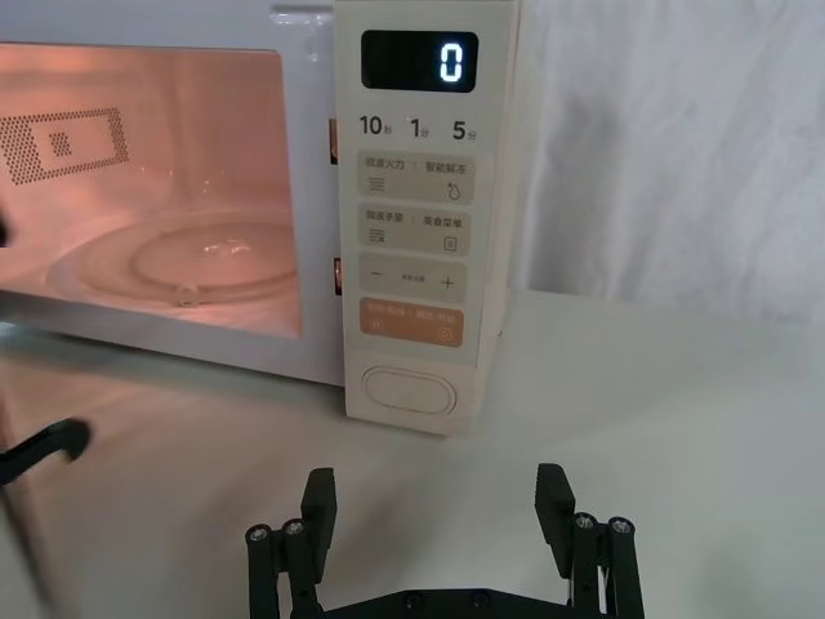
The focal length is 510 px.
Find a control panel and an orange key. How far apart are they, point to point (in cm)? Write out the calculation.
Control panel: at (411, 388), depth ≈ 30.1 cm
Orange key: at (411, 323), depth ≈ 28.1 cm
Offset across the image ≈ 3.9 cm
Depth offset = 30.1 - 28.1 = 2.0 cm
Total distance = √(offset across the image² + depth offset²) = √(3.9² + 2.0²) = 4.4 cm
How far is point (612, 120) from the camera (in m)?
0.536
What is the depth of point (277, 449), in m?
0.314
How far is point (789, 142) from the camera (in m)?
0.499
